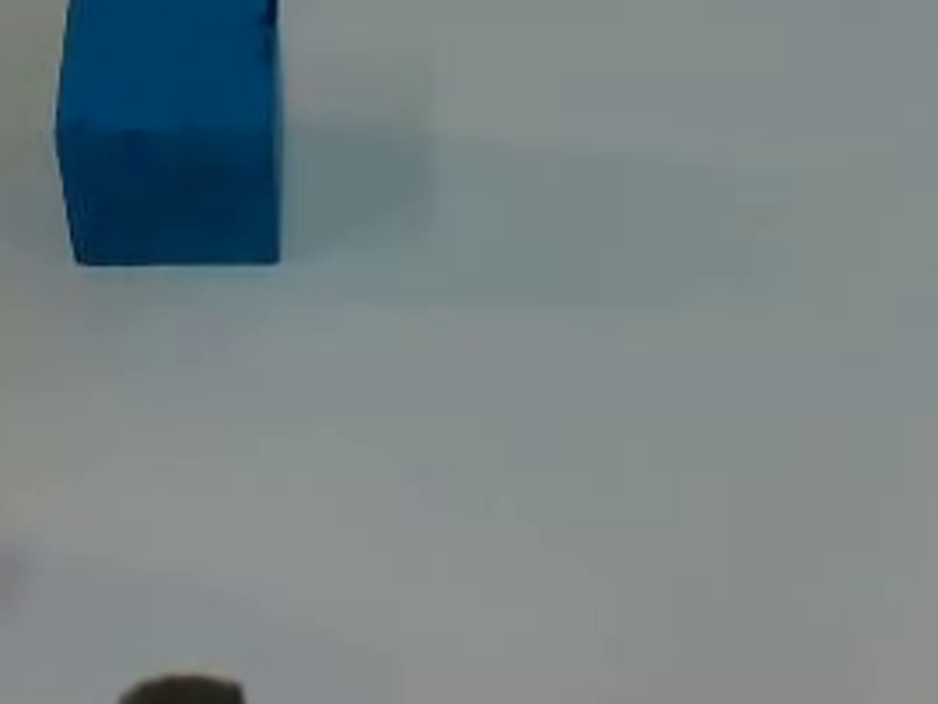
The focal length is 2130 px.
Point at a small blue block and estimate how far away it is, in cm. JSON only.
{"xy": [169, 99], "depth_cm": 47.3}
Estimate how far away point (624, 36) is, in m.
0.558
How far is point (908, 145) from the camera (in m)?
0.532
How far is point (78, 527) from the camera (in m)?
0.462
